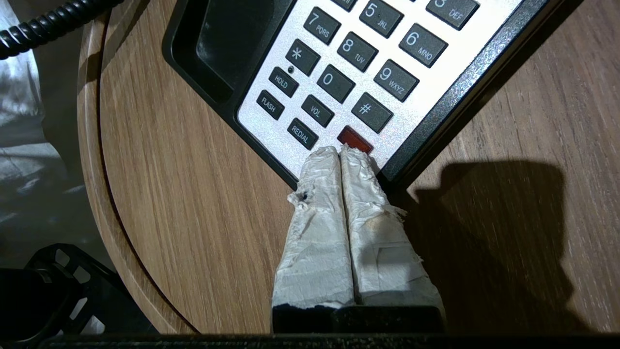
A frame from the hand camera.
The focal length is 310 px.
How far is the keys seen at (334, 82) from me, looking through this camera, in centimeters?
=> 13.8
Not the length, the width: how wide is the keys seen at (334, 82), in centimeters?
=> 1.0
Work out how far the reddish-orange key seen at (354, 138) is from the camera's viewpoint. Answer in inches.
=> 5.4
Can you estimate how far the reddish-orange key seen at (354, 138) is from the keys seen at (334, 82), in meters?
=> 0.026
